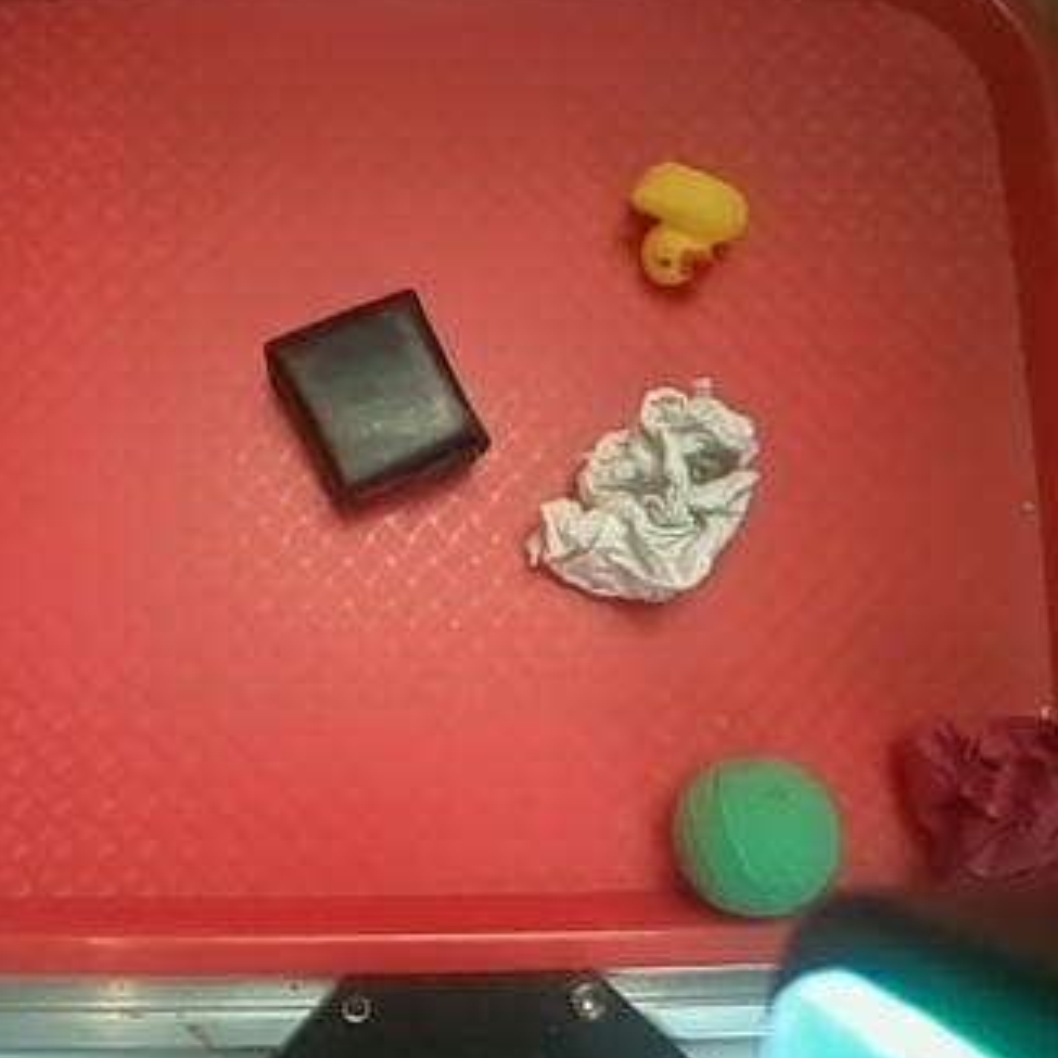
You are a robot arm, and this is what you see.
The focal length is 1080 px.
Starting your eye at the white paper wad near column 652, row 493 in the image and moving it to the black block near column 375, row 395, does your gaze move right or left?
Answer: Left
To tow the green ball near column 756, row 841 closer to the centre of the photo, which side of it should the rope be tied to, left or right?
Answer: Left
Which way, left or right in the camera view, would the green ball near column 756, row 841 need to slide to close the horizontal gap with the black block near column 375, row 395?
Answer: Left
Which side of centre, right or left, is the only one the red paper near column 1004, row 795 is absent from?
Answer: Left
